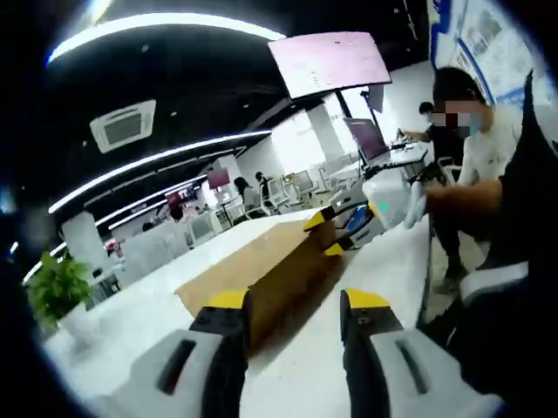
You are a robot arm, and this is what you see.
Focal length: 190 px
Check whether the distance from the camera to the closed brown cardboard shoe box at x=261, y=261 exceeds 0.5 m. Write 1 for yes and 0 for no.

0

Distance of the white table at x=157, y=305 from camera < 0.16 m? Write 1 for yes and 0 for no.

0

I'd like to know which is nearer the camera: the surface at x=137, y=198 or the surface at x=211, y=185.

The surface at x=211, y=185, I think.

What's the camera depth reading for the surface at x=285, y=179?

Maybe 5.2 m.

Given the surface at x=260, y=313 and the surface at x=364, y=299, return the one farther from the camera.

Looks like the surface at x=260, y=313.

Estimate the camera's range to the surface at x=307, y=185.

About 5.0 m from the camera.

